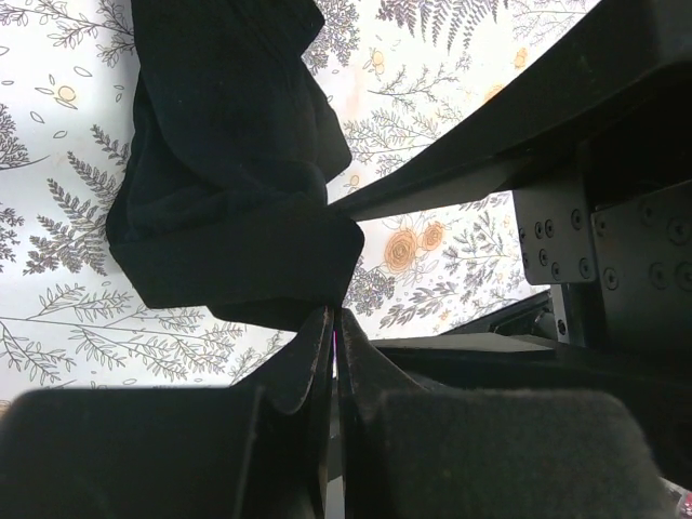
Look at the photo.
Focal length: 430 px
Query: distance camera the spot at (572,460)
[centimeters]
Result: 3.0 centimeters
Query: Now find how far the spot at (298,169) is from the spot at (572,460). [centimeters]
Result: 21.2 centimeters
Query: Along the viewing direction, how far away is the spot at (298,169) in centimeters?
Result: 22.8 centimeters
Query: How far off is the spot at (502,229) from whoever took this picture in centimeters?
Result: 47.7 centimeters
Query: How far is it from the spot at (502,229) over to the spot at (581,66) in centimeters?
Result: 40.6 centimeters
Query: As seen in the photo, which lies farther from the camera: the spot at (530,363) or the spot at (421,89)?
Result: the spot at (421,89)
